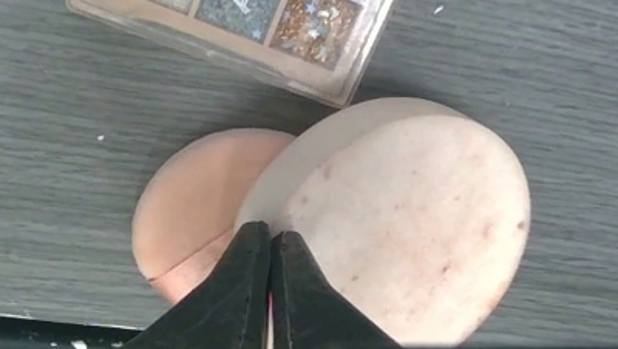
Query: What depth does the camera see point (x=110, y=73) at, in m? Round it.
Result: Point (x=110, y=73) sits 0.16 metres from the camera.
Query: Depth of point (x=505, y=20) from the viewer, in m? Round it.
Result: The distance from the camera to point (x=505, y=20) comes out to 0.18 metres.
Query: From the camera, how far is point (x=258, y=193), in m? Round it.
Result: Point (x=258, y=193) lies at roughly 0.16 metres from the camera.
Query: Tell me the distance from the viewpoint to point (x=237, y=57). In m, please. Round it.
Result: Point (x=237, y=57) sits 0.16 metres from the camera.
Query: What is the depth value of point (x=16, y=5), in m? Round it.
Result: The camera is separated from point (x=16, y=5) by 0.15 metres.
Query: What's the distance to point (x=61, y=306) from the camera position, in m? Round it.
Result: Point (x=61, y=306) sits 0.19 metres from the camera.
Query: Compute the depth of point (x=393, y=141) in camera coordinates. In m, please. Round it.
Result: From where the picture was taken, point (x=393, y=141) is about 0.16 metres away.
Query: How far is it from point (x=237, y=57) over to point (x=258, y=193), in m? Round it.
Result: The segment joining point (x=237, y=57) and point (x=258, y=193) has a length of 0.03 metres.
